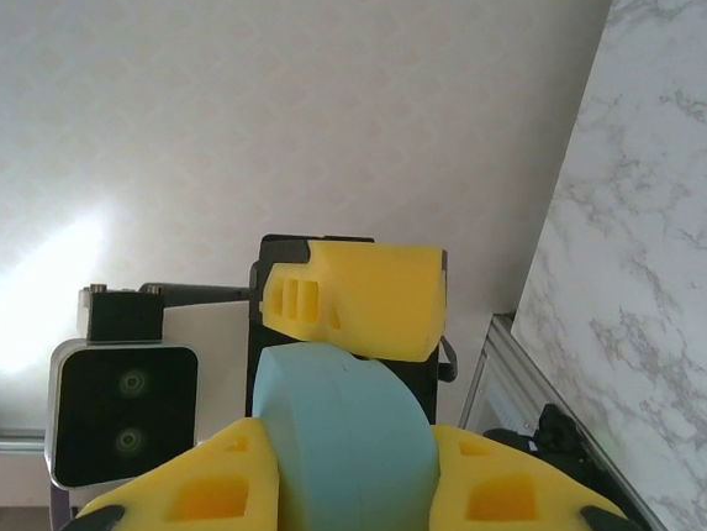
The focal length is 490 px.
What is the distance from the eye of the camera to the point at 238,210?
0.690 m

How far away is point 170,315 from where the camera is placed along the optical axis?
0.562 ft

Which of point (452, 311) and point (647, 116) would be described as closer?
point (647, 116)

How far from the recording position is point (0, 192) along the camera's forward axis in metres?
0.633

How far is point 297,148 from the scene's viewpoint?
26.42 inches

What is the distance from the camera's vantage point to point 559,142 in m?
0.727

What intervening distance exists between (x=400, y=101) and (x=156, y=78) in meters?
0.320

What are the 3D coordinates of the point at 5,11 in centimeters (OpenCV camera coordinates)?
(-40.5, -29.5, 56.1)

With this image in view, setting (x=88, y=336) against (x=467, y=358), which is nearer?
(x=88, y=336)

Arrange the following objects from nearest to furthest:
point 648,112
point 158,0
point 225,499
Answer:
point 225,499 < point 648,112 < point 158,0

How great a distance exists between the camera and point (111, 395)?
14.6cm

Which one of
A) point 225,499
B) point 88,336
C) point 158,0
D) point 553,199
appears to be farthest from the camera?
point 553,199

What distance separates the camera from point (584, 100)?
64.0 centimetres

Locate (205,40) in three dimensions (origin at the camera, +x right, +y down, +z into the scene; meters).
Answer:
(-0.184, -0.280, 0.602)

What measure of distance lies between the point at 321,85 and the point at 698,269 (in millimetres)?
479

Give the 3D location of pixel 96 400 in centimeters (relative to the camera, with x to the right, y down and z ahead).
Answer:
(-7.6, 4.0, 14.4)

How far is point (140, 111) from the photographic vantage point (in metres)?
0.620

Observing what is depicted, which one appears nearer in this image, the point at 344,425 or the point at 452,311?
the point at 344,425

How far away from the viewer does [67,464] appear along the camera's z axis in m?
0.140

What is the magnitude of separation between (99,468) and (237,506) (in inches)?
3.91

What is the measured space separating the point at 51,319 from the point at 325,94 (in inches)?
20.28

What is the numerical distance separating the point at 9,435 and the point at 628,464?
0.911 metres

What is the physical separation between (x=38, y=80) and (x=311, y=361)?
2.210ft
